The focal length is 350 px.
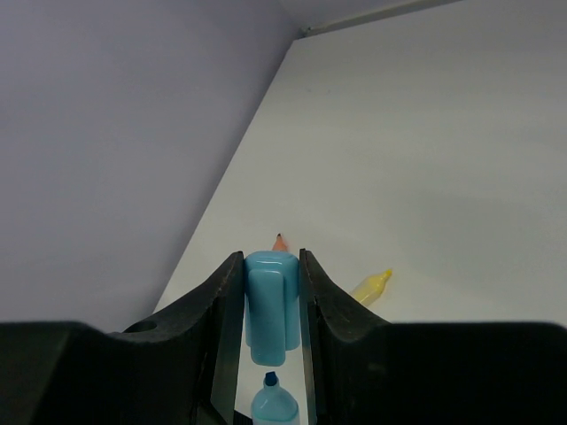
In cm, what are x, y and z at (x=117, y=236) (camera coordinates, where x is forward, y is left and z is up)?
(60.6, 29.2, -3.8)

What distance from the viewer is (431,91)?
1.438 feet

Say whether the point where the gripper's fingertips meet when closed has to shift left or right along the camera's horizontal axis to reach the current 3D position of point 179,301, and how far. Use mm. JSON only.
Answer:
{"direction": "left", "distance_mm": 23}

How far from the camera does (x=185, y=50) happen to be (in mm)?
603

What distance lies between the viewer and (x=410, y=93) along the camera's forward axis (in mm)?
461

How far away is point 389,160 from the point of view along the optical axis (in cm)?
43.7

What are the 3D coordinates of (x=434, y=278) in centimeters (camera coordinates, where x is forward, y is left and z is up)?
(34.2, -14.6, -6.2)

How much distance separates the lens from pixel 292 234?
49.6 cm

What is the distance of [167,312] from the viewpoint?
86mm

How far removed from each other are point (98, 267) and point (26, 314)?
123 millimetres

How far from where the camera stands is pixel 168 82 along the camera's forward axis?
599 mm

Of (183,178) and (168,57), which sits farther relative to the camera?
(183,178)

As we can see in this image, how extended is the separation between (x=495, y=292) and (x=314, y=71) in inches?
19.09

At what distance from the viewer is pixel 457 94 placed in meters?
0.41

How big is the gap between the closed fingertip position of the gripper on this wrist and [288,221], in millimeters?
365

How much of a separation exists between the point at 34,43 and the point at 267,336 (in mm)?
557

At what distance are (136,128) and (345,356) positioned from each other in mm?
621

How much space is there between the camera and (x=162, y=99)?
1.967 ft

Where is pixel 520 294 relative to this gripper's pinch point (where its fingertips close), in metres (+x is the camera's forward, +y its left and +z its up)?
(0.140, -0.201, -0.047)

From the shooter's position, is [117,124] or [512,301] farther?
[117,124]

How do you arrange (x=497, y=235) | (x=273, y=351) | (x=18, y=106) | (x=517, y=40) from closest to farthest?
(x=273, y=351) < (x=497, y=235) < (x=517, y=40) < (x=18, y=106)

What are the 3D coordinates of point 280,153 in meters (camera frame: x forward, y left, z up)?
(0.595, 0.008, 0.104)

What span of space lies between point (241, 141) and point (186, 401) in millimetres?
668

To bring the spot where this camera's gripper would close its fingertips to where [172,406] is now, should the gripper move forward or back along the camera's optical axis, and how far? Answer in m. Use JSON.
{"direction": "back", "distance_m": 0.090}

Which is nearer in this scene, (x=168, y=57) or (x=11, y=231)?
(x=11, y=231)

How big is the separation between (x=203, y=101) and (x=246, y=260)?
0.57m

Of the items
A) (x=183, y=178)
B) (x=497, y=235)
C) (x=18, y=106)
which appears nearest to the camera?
(x=497, y=235)
